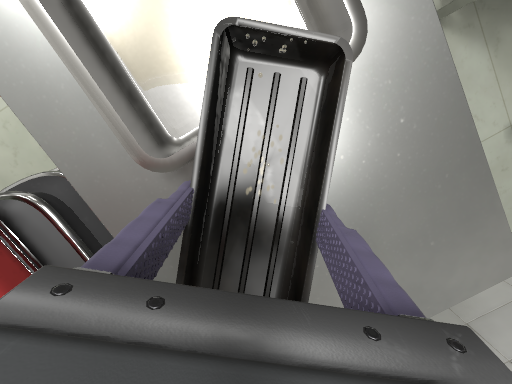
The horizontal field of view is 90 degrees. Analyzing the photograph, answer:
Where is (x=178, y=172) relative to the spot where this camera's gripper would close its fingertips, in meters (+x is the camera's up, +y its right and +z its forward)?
(0.036, -0.099, 0.122)

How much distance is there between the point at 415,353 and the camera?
0.066m

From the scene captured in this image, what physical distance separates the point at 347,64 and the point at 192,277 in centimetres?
20.2

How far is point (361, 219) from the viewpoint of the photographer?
359mm

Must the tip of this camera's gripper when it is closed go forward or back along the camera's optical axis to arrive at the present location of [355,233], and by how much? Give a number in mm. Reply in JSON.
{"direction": "back", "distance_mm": 50}

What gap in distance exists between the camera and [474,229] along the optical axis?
1.222 ft

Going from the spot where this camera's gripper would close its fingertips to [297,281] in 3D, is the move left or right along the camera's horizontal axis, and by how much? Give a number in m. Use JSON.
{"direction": "right", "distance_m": 0.034}

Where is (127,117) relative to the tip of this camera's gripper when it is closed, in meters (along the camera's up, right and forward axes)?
(0.087, -0.131, 0.055)

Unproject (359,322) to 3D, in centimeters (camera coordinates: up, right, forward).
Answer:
(-3.7, 2.9, 7.3)

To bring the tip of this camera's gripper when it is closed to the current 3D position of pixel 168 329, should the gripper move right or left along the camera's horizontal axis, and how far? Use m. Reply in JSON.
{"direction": "left", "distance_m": 0.020}

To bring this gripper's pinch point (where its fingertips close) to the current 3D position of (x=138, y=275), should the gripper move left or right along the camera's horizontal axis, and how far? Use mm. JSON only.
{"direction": "left", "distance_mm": 46}

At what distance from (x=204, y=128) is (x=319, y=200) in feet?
0.324

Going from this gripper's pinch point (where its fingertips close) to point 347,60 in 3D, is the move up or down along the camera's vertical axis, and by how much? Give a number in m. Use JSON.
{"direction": "up", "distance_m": 0.105}

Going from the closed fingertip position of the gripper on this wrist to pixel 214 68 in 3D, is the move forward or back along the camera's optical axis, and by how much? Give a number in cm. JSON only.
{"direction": "back", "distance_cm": 2.7}

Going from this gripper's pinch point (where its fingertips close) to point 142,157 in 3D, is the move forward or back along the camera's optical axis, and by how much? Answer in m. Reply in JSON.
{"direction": "forward", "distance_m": 0.052}

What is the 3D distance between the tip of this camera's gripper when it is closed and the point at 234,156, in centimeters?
4.4

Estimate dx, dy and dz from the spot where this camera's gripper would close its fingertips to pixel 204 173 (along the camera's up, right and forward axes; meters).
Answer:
(0.025, -0.039, -0.012)

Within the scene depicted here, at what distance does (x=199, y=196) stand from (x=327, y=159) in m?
0.099

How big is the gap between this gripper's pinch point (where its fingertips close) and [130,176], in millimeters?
203

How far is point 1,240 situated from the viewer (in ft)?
1.471
